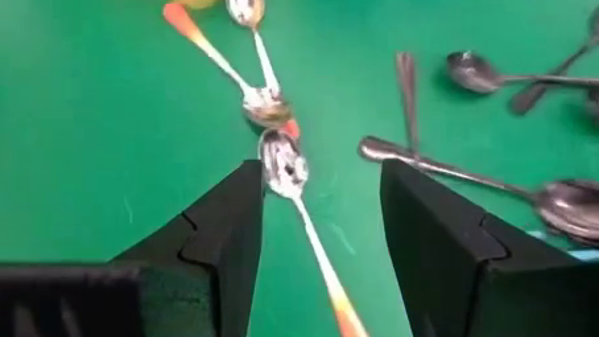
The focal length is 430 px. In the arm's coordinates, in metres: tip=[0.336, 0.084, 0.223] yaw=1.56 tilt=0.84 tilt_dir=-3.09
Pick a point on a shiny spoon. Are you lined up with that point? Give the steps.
Shiny spoon: at (267, 110)
Spot straight below the gripper: (311, 277)
Error right in the image ≈ -0.031 m
Error up in the image ≈ 0.125 m
Image right, in the arm's axes = (cos(yaw), sin(yaw)) = (cos(1.56), sin(1.56)) = (0.011, 1.000)
Image up, in the arm's axes = (-sin(yaw), cos(yaw)) = (-1.000, 0.011)
Move = error right · image right + error up · image up = -0.031 · (0.011, 1.000) + 0.125 · (-1.000, 0.011) = (-0.125, -0.030) m
Target = tip + move = (0.336, 0.084) + (-0.125, -0.030) = (0.211, 0.054) m
Distance to move = √((-0.125)² + (-0.030)²) = 0.129 m
Lined up (within 0.02 m)? 0.129 ≥ 0.02, so no
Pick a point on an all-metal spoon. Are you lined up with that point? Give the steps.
All-metal spoon: at (472, 72)
Spot straight below the gripper: (311, 277)
Error right in the image ≈ 0.141 m
Error up in the image ≈ 0.159 m
Image right, in the arm's axes = (cos(yaw), sin(yaw)) = (cos(1.56), sin(1.56)) = (0.011, 1.000)
Image up, in the arm's axes = (-sin(yaw), cos(yaw)) = (-1.000, 0.011)
Move = error right · image right + error up · image up = 0.141 · (0.011, 1.000) + 0.159 · (-1.000, 0.011) = (-0.157, 0.143) m
Target = tip + move = (0.336, 0.084) + (-0.157, 0.143) = (0.179, 0.227) m
Distance to move = √((-0.157)² + 0.143²) = 0.212 m
Lined up (within 0.02 m)? 0.212 ≥ 0.02, so no
